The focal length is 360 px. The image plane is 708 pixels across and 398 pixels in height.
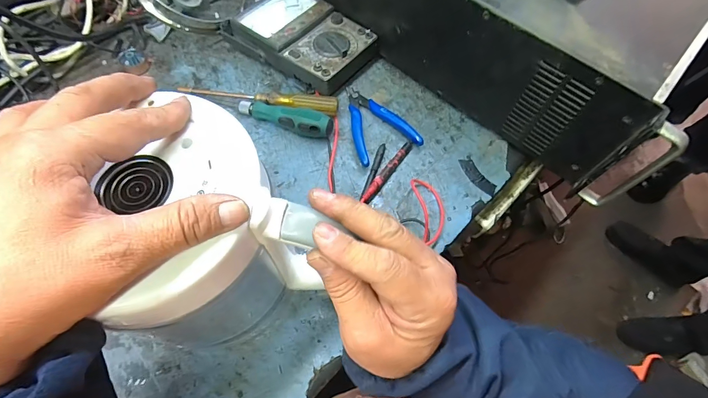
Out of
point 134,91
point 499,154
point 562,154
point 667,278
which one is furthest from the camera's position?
point 667,278

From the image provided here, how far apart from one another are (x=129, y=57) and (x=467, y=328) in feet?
1.707

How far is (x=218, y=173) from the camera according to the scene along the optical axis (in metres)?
0.219

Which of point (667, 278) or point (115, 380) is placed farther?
point (667, 278)

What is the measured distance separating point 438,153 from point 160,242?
0.345m

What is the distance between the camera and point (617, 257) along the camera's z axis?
1278mm

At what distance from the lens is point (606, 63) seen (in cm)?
32.2

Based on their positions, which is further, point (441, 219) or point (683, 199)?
point (683, 199)

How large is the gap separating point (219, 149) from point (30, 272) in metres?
0.114

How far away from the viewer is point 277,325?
1.140 ft

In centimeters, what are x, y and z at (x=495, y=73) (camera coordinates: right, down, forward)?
(15.5, -13.7, 39.6)

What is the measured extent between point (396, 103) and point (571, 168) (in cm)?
22.0

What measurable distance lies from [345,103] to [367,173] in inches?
4.28

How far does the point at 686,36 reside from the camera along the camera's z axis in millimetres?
343

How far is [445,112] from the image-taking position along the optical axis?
47.5 centimetres

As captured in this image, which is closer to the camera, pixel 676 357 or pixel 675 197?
pixel 676 357

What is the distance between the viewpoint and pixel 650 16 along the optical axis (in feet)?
1.183

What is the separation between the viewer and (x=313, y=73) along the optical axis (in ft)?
1.448

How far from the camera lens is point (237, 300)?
34.9 centimetres

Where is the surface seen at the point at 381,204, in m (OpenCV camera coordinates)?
(0.031, 0.006, 0.411)

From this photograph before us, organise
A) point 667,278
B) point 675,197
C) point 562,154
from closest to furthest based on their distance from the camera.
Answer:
point 562,154 < point 667,278 < point 675,197

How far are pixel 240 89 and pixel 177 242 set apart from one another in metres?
0.356

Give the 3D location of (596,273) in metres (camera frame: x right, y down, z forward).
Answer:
(0.836, 0.258, 1.248)
